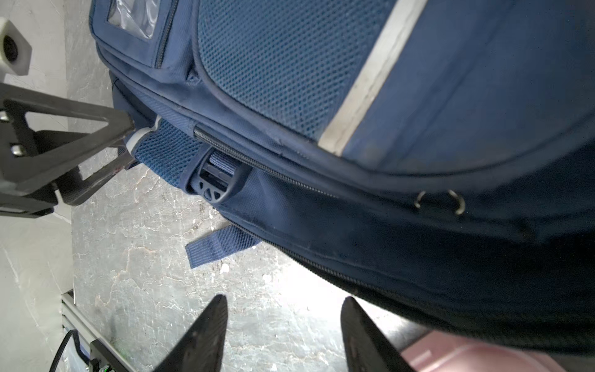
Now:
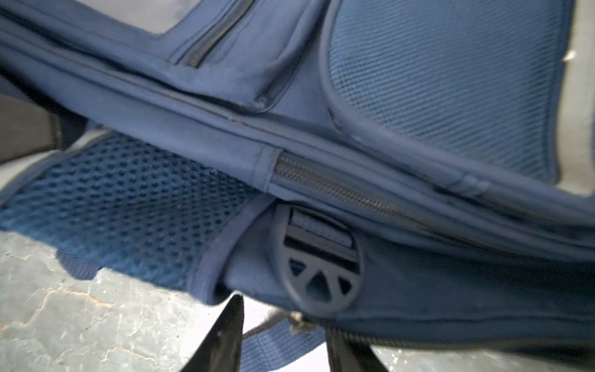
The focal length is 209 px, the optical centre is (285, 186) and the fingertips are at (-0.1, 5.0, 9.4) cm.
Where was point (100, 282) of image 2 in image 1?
[147, 238]
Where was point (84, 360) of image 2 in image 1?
[153, 286]
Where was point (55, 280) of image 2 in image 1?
[129, 242]
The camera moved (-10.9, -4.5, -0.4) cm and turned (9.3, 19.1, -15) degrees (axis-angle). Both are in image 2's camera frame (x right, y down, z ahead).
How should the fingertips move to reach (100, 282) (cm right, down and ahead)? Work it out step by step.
In image 1: (147, 238)
Lens distortion: small
Corrected for the turn = (147, 238) rotated by (-9.3, -19.1, 15) degrees = (-21, 237)
Shift in x = -21 - 100 = -121 px
Pixels from centre = -21 - 285 = -306 px
Depth = (focal length * move right - pixels from centre * move ahead) / shift = (209 * (-10.9) - (-306) * (-0.4)) / (-121) = (-2278.1 - 122.4) / (-121) = -2400.5 / (-121) = 19.8 cm
Right of the camera ~ -17.6 cm
Down from the camera ~ 8.6 cm
From the fingertips = (right, down, depth) - fingertips = (-17.6, 8.6, 19.8) - (-0.1, 5.0, 9.4) = (-17.5, 3.6, 10.4) cm
Would the fingertips close on that exact spot? no
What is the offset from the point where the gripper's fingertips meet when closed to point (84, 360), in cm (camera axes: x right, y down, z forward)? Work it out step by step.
In image 1: (153, 286)
Lens distortion: small
Corrected for the turn = (153, 286) rotated by (-9.3, -19.1, 15) degrees = (-47, 313)
Shift in x = -47 - 84 = -131 px
Pixels from centre = -47 - 285 = -332 px
Depth = (focal length * move right - pixels from centre * move ahead) / shift = (209 * (-10.9) - (-332) * (-0.4)) / (-131) = (-2278.1 - 132.8) / (-131) = -2410.9 / (-131) = 18.4 cm
Right of the camera ~ -17.8 cm
Down from the camera ~ 14.5 cm
From the fingertips = (right, down, depth) - fingertips = (-17.8, 14.5, 18.4) - (-0.1, 5.0, 9.4) = (-17.7, 9.5, 9.0) cm
Would the fingertips close on that exact spot? no
